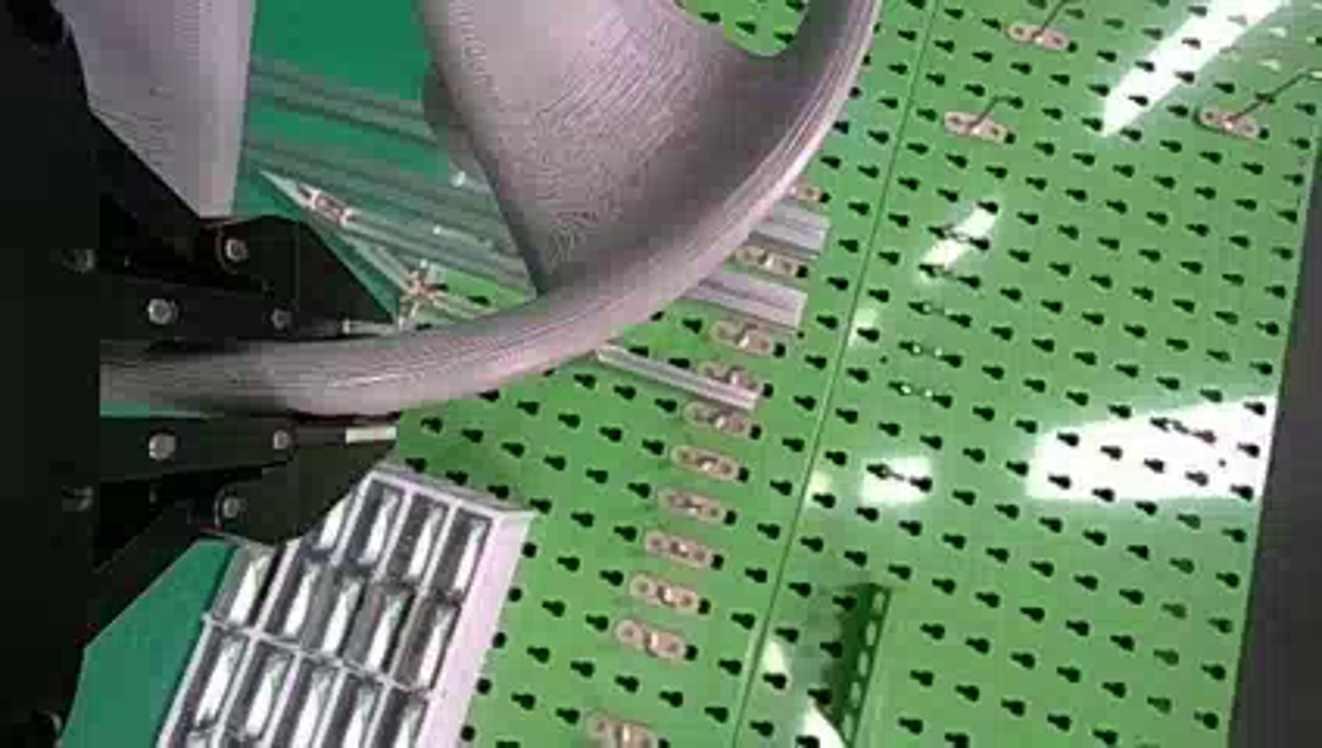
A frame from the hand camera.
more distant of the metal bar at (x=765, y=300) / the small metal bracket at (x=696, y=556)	The small metal bracket.
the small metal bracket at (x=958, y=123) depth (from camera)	33 in.
